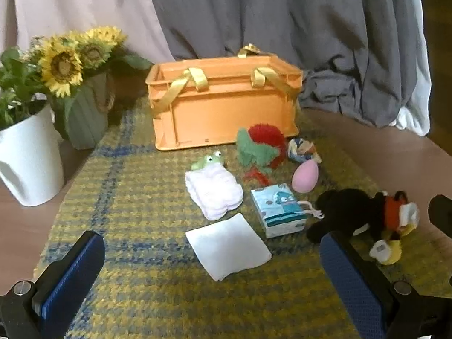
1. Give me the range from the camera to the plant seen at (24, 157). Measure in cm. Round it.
33
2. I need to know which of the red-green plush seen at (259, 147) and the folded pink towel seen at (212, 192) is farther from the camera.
red-green plush
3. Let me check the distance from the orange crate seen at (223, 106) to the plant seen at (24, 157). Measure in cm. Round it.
36
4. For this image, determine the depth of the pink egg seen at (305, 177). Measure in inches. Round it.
14
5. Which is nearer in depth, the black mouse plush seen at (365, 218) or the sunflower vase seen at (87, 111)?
black mouse plush
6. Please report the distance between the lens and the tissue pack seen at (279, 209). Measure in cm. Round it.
31
